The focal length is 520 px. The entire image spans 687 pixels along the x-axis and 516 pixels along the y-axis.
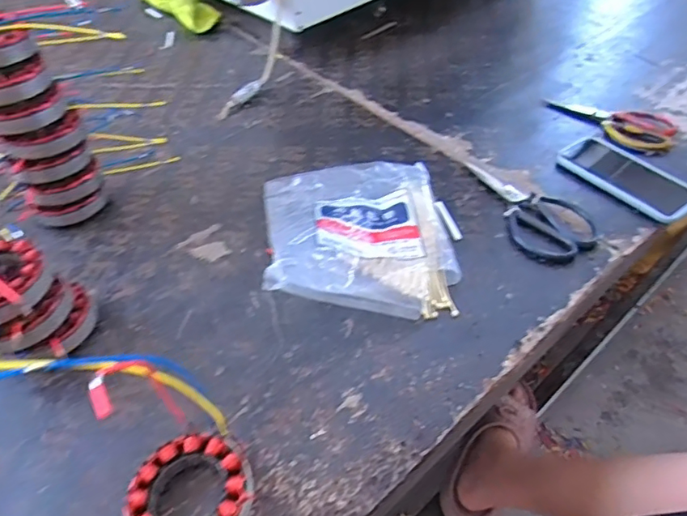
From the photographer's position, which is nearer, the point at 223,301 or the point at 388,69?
the point at 223,301

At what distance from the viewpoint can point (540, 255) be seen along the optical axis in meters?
0.56

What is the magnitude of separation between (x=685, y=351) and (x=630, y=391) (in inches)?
6.64

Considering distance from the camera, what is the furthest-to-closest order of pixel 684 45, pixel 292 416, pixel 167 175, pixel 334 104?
pixel 684 45
pixel 334 104
pixel 167 175
pixel 292 416

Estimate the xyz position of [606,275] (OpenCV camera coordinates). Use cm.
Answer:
(28.4, 1.9, 54.8)

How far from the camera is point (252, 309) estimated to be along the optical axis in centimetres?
54.1

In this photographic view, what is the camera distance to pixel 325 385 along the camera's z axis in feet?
1.56

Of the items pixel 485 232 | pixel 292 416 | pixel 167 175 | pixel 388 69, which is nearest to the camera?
pixel 292 416

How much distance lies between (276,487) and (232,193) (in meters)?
0.37

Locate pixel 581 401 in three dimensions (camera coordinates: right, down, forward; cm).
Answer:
(47.6, 28.5, 102.3)

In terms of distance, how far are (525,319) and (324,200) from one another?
26.5cm

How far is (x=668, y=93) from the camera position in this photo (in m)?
0.78

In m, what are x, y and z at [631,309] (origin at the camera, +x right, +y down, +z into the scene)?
(0.548, 0.098, 0.964)

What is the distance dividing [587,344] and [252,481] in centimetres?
72.4

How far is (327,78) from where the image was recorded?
2.778ft

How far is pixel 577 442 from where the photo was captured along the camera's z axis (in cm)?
96.6

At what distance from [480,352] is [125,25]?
36.98 inches

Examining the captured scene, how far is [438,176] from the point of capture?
0.67 m

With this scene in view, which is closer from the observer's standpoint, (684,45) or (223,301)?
(223,301)

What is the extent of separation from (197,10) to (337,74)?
33.2cm

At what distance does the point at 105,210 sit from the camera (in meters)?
0.65

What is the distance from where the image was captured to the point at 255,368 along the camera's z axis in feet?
1.61

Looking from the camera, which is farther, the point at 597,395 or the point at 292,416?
the point at 597,395
